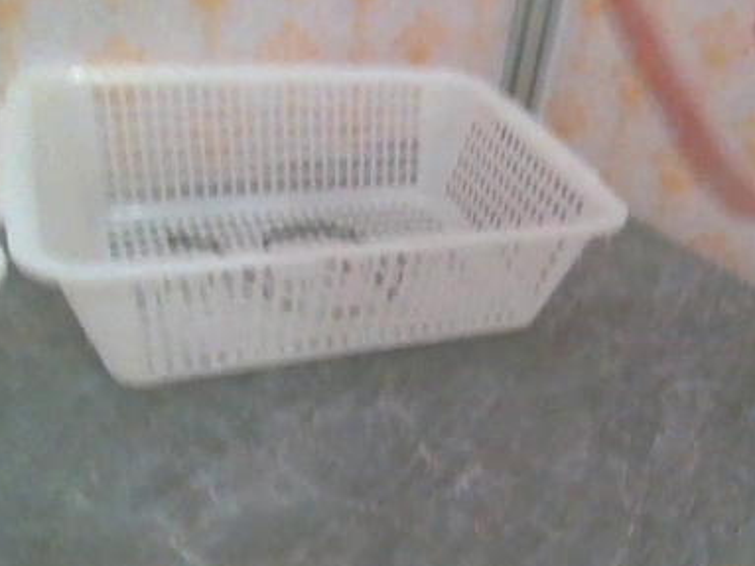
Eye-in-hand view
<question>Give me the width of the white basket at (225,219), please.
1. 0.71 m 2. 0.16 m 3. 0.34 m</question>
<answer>3. 0.34 m</answer>
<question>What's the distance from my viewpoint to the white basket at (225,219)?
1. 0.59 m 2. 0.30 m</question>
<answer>1. 0.59 m</answer>
